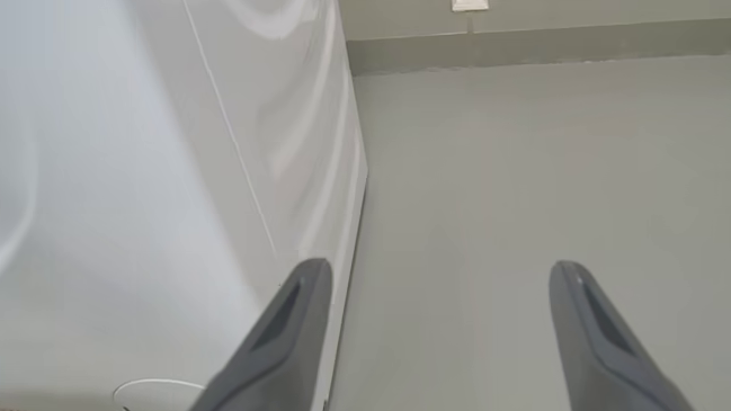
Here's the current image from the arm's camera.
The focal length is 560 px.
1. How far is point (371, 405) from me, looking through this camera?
Along the camera's viewing axis, point (371, 405) is 52.5 cm out.
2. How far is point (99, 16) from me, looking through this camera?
Along the camera's viewing axis, point (99, 16) is 24.2 cm out.
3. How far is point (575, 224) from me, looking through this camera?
Along the camera's viewing axis, point (575, 224) is 65.1 cm out.
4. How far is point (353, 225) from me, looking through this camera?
Along the camera's viewing axis, point (353, 225) is 64.3 cm out.
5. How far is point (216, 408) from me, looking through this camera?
Along the camera's viewing axis, point (216, 408) is 6.8 cm out.
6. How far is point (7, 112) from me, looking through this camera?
Along the camera's viewing axis, point (7, 112) is 30.0 cm out.
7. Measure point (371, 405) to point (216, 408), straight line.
Measured point to point, point (371, 405) and point (216, 408) are 48.6 cm apart.
